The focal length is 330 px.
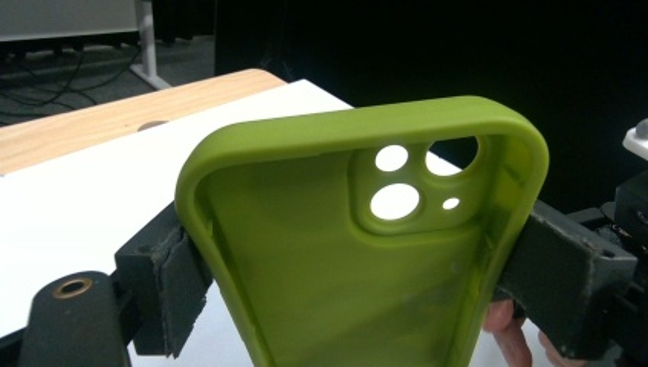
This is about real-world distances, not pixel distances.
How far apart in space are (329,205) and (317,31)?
1377 millimetres

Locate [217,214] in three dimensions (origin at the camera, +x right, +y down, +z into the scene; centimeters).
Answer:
(-2.3, 0.7, 7.3)

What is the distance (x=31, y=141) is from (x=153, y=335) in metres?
0.373

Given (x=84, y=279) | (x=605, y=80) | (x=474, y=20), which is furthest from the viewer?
(x=474, y=20)

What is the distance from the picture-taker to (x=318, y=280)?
0.087m

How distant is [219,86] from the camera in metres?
0.494

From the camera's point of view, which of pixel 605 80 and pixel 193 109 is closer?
pixel 193 109

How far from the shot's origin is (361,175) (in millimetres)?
73

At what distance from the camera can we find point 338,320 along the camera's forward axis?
0.096 meters

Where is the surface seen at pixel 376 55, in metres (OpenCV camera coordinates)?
(0.170, -0.412, 1.068)

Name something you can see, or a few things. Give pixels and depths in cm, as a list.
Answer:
- green phone case [329, 259]: 8.3 cm

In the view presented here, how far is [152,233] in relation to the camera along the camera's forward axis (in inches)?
2.74

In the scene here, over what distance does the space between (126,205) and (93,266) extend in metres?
0.060

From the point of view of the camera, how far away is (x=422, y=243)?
0.273 feet

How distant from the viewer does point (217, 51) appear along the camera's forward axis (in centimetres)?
145.0

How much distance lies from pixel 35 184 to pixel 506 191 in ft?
1.102

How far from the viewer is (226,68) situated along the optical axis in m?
1.516

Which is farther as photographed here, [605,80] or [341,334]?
[605,80]
